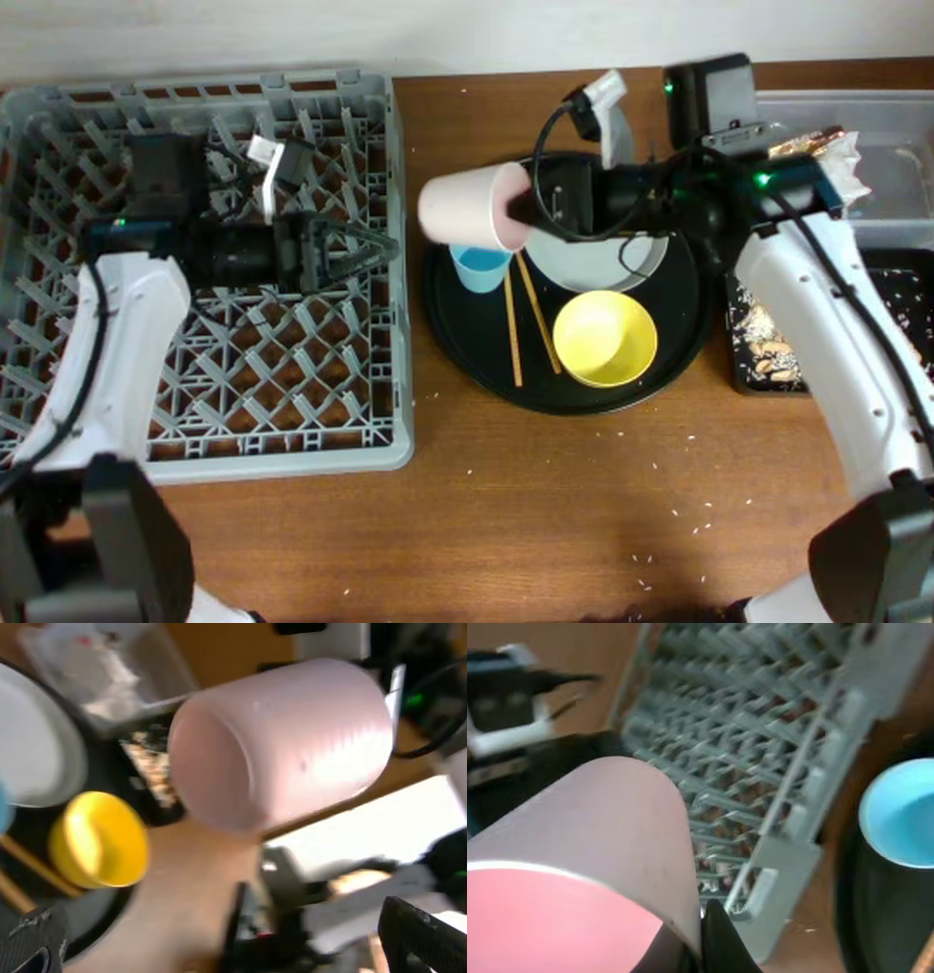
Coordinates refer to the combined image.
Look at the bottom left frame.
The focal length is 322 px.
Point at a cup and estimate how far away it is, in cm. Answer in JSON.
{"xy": [290, 741], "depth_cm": 12.1}
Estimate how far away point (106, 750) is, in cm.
49.9
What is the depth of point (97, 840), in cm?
41.9
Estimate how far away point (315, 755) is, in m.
0.128
